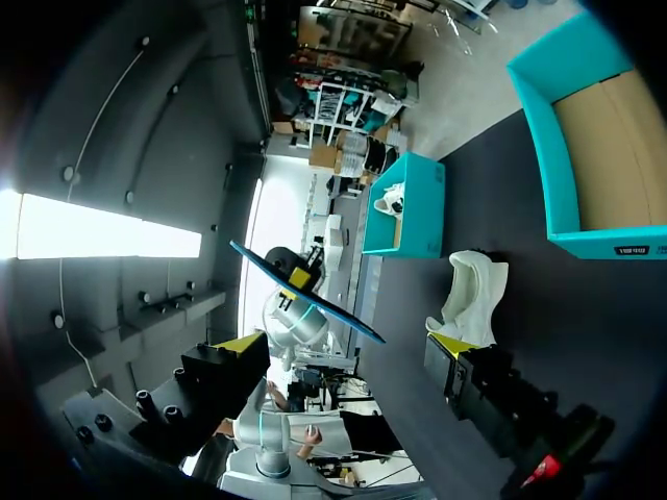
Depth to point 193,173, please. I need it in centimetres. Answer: 295.8 centimetres
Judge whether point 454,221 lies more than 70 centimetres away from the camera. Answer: No
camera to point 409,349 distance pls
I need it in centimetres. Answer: 67.9 centimetres
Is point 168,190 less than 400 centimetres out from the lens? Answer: Yes
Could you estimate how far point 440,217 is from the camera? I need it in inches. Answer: 23.4 inches
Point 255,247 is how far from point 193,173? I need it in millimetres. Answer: 2181 millimetres
